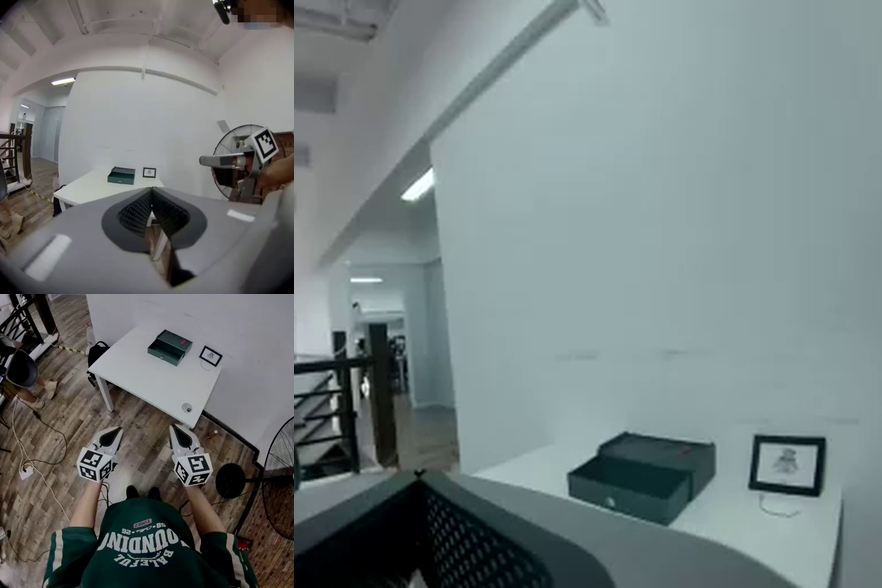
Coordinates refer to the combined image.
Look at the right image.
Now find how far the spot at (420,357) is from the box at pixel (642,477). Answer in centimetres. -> Roughly 382.1 cm.
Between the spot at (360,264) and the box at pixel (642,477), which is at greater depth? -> That's the spot at (360,264).
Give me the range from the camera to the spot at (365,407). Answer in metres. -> I'd say 2.213 m.
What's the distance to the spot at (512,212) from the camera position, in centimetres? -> The camera is 117.4 cm from the spot at (512,212).
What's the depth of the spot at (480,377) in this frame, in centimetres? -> Somewhere near 128.5 cm.
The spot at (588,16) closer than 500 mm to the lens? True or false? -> false
